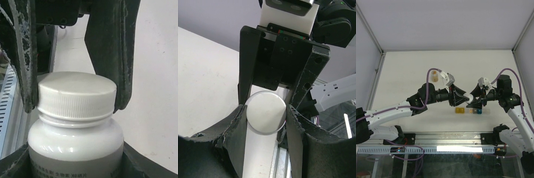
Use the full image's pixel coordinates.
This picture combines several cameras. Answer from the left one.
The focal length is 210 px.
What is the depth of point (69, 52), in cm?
54.8
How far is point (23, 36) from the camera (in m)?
0.088
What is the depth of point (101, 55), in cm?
12.1
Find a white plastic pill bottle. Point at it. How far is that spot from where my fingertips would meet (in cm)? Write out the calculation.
Where the fingertips would meet: at (77, 142), depth ≈ 14.9 cm
White plastic pill bottle: at (76, 164), depth ≈ 9.2 cm
Forward = object depth - fingertip depth = 9.2 - 14.9 = -5.7 cm
Right of the fingertips ≈ 0.0 cm
Down from the fingertips ≈ 0.3 cm
Total distance = √(forward² + right² + down²) = √((-5.7)² + 0.0² + 0.3²) = 5.7 cm
